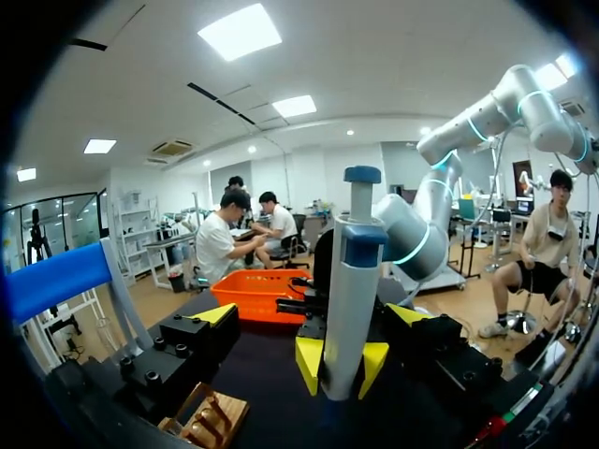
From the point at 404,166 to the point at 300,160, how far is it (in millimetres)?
2838

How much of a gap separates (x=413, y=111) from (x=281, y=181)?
3.855 meters

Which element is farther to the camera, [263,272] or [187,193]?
[187,193]

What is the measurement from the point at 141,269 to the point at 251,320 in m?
4.479

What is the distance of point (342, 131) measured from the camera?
3867mm

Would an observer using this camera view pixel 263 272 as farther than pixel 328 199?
No

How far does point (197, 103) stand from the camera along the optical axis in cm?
195.8

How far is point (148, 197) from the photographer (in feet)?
12.335

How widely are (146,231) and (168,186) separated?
5.440ft

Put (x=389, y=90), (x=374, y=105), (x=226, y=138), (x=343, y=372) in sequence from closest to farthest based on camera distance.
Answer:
(x=343, y=372) < (x=389, y=90) < (x=374, y=105) < (x=226, y=138)

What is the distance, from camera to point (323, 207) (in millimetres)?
4112

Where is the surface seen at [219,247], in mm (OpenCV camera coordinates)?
(-658, 102, 1361)

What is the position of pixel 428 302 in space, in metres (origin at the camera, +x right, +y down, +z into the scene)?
(1.165, 0.674, 1.606)

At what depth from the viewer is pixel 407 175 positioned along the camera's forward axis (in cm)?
476.1

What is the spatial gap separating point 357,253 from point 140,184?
5.528 m

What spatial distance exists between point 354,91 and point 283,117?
1.383 metres

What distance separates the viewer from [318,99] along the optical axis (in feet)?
8.416

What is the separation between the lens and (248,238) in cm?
258.4

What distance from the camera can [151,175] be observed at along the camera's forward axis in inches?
149.74

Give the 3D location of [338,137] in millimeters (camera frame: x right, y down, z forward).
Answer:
(704, -2281, 4318)

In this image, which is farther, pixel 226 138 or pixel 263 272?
pixel 226 138

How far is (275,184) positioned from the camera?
5468 mm

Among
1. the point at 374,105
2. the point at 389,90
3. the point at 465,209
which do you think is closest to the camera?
the point at 465,209
